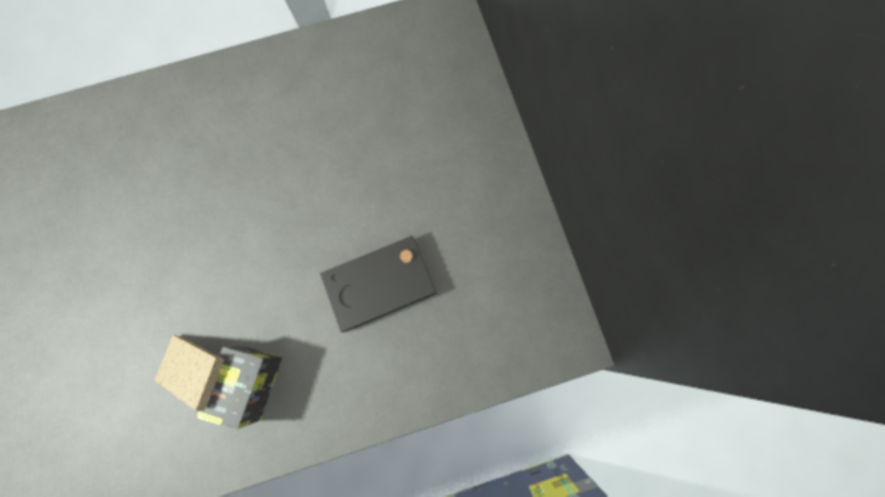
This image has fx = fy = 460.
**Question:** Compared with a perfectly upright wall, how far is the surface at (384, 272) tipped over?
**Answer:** about 90 deg

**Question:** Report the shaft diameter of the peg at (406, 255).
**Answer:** about 17 millimeters

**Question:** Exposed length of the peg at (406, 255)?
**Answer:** about 7 millimeters

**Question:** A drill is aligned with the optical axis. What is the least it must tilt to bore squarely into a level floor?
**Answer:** about 12 deg

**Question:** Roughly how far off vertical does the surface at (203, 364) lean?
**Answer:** about 56 deg

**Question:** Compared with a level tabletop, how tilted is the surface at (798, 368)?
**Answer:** about 90 deg

